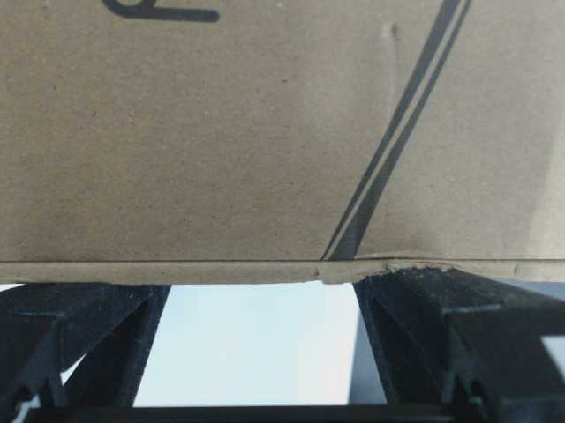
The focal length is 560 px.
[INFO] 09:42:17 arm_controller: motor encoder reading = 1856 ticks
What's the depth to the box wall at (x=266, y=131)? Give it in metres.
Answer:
0.106 m
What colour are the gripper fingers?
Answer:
Black
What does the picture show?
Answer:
A close-up of a brown cardboard surface with dark printed lines, above a bright white area and the black fingers of a gripper.
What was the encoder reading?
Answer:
1856 ticks
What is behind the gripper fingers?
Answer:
A plain, bright white area with a darker grey-blue area on the right.
